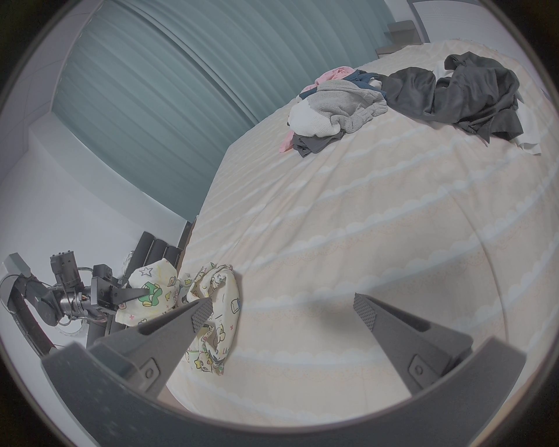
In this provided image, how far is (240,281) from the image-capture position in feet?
0.891

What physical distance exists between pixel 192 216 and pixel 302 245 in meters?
2.266

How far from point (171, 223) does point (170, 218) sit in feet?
0.251

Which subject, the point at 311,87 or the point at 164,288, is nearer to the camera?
the point at 164,288

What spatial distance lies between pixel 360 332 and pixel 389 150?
291 millimetres

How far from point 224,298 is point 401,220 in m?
0.295

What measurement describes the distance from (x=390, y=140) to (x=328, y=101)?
17.4 centimetres

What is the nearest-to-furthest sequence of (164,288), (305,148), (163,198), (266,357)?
(266,357) → (164,288) → (305,148) → (163,198)

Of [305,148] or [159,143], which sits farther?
[159,143]

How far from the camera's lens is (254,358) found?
0.171 m

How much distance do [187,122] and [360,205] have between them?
1645mm

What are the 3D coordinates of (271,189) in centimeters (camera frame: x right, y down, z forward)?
(-2.0, -8.8, 37.9)

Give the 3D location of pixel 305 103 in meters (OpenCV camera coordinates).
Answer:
(0.066, -0.306, 0.317)

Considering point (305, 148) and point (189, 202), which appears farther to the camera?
point (189, 202)

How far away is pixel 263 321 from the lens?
201mm

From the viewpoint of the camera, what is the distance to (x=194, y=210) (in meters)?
1.983

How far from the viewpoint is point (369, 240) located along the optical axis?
17.6 cm

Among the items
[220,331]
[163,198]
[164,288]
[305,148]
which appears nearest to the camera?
[220,331]

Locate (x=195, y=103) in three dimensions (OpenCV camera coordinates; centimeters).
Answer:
(-74.1, -106.9, 100.5)

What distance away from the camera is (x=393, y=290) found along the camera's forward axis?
0.428 ft

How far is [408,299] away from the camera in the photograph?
0.116m

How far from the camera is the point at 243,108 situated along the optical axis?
1091mm

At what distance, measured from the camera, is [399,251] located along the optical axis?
0.147 metres
